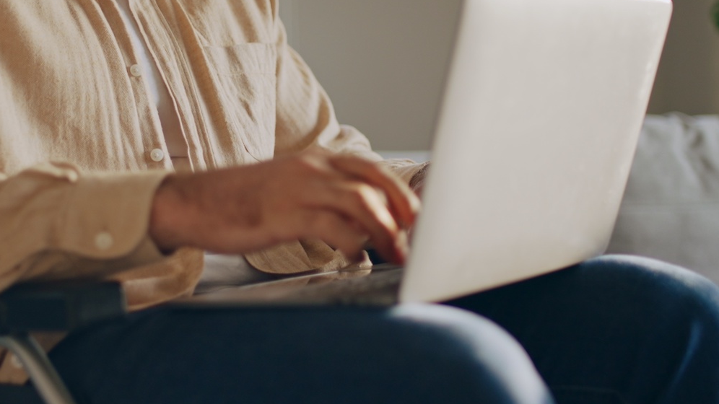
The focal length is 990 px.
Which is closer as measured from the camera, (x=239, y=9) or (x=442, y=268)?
(x=442, y=268)

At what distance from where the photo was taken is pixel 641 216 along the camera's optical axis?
5.97 ft

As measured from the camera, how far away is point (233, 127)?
1149mm

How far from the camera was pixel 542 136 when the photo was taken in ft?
2.41

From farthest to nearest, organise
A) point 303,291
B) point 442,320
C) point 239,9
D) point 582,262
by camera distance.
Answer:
point 239,9 → point 582,262 → point 303,291 → point 442,320

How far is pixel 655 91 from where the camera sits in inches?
144

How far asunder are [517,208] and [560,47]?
0.12 meters

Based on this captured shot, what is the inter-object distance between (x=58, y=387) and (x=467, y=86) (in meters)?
0.35

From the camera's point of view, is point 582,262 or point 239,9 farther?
point 239,9

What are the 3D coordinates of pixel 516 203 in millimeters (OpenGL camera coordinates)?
(114, -1, -734)

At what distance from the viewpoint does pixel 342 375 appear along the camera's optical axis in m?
0.63

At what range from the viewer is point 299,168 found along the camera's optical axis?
2.17 ft

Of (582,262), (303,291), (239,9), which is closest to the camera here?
(303,291)

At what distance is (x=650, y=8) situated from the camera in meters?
0.85

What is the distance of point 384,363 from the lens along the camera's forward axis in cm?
62

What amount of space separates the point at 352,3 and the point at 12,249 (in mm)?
2471

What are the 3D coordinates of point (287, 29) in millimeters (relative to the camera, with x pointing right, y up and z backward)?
(-216, 517, -2959)

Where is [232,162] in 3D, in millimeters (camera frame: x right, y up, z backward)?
(-146, 45, -1137)

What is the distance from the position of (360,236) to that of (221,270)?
0.44m

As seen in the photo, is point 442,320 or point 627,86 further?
point 627,86

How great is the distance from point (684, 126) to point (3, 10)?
1.46m

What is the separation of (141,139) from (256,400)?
43 centimetres

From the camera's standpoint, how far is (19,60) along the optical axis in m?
0.93
